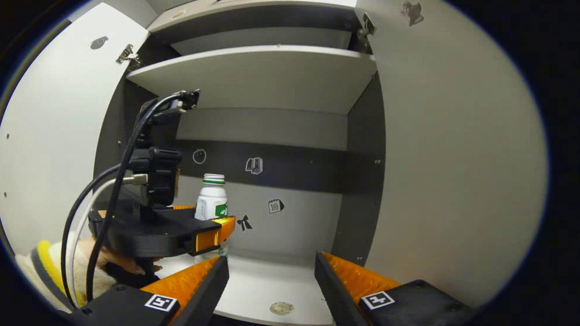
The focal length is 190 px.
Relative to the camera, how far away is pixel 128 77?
9.73 inches

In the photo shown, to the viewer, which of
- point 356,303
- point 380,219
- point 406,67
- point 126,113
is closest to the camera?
point 356,303

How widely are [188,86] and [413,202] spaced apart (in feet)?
1.468

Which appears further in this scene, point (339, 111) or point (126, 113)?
point (339, 111)

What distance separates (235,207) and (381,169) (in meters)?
0.350

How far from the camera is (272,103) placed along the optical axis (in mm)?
434

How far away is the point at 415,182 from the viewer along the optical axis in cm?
12.1

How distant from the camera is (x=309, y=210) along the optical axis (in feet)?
1.400

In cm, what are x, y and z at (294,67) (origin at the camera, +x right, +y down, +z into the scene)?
(1.2, -18.0, 27.3)

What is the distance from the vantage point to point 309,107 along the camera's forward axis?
0.435 metres

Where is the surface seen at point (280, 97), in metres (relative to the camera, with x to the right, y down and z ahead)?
(-0.019, -0.167, 0.394)

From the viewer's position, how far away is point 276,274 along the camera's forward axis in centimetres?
33.5

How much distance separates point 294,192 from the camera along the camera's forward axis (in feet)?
1.418

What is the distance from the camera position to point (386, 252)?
0.136 meters

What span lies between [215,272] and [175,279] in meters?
0.030

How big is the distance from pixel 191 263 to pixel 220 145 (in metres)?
0.334

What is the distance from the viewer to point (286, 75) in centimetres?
30.2

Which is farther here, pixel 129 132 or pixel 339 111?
pixel 339 111

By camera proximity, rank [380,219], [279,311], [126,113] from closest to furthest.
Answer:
1. [380,219]
2. [279,311]
3. [126,113]

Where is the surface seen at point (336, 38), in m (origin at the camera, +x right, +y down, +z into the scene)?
(0.121, -0.334, 0.341)

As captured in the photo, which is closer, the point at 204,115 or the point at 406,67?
the point at 406,67

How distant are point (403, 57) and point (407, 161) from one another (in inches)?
4.37

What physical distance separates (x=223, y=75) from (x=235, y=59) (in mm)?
66
